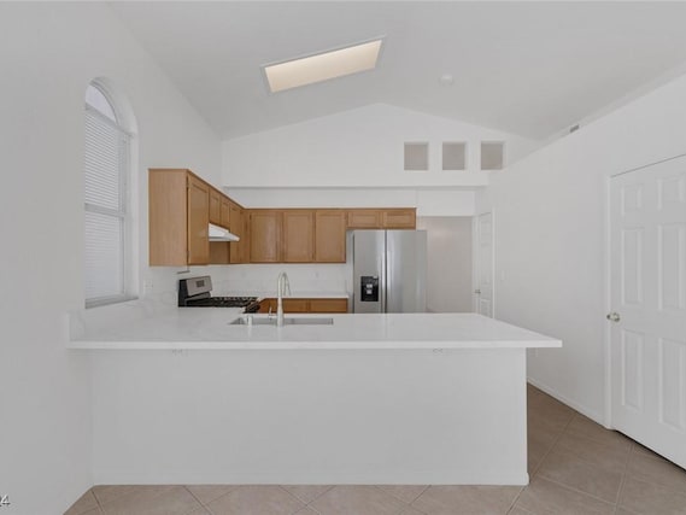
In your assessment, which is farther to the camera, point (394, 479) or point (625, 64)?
point (625, 64)

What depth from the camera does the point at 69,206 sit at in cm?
186

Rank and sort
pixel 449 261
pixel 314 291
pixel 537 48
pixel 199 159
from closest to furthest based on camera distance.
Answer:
pixel 537 48, pixel 199 159, pixel 314 291, pixel 449 261

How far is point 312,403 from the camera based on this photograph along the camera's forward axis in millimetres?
2150

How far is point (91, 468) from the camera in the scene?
207 centimetres

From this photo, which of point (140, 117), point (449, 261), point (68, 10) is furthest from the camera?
point (449, 261)

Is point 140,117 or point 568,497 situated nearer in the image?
point 568,497

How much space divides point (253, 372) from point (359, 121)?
12.7 feet

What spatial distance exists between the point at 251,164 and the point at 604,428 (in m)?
4.67

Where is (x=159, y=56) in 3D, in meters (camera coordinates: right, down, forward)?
(-1.42, -1.56, 2.73)

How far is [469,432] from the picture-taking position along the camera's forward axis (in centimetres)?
219

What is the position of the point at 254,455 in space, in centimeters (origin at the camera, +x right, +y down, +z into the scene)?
(-53, 118, 214)

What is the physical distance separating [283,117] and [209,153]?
106 cm

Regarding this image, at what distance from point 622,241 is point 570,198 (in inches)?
26.6

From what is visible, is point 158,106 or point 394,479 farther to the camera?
point 158,106

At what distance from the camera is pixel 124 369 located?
2085 mm

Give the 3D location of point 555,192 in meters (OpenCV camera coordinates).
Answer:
(2.06, -0.63, 3.61)

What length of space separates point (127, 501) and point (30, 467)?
56 centimetres

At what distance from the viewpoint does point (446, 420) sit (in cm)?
219

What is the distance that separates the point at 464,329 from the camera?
7.34 feet

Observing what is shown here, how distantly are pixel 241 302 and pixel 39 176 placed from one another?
7.62ft

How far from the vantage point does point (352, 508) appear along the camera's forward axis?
195 centimetres

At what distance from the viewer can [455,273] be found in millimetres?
6920
